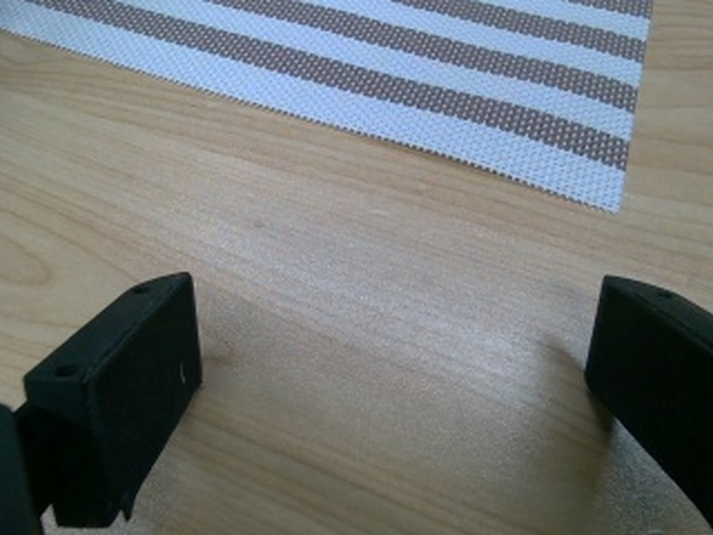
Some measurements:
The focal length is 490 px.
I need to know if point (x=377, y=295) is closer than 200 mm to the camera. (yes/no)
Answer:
yes
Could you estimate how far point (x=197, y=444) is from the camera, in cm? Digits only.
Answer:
9.5
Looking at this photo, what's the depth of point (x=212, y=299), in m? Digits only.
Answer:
0.110
